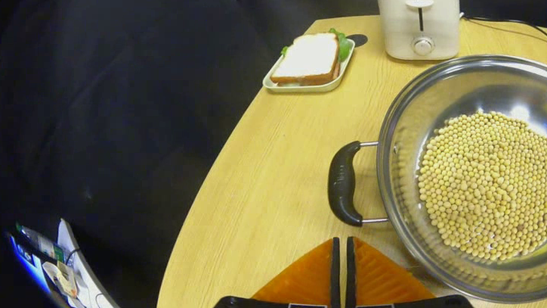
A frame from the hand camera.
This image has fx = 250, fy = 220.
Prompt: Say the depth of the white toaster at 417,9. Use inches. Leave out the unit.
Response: 9.0

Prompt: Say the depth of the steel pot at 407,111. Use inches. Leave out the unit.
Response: 7.4

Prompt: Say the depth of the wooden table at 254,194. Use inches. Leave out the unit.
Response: 11.5

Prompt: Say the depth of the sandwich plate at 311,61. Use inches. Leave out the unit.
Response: 14.1

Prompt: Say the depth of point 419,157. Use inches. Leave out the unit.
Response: 8.0

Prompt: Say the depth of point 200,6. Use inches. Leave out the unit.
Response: 21.0

